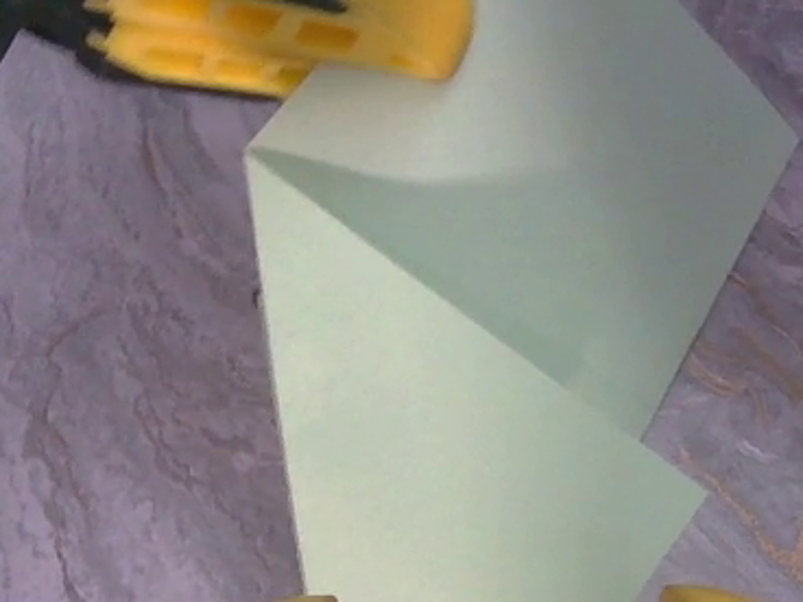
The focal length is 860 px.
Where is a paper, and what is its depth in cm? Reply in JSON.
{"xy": [500, 245], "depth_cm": 16.9}
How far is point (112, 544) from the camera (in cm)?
18.5
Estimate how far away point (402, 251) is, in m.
0.16
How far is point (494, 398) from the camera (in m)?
0.14
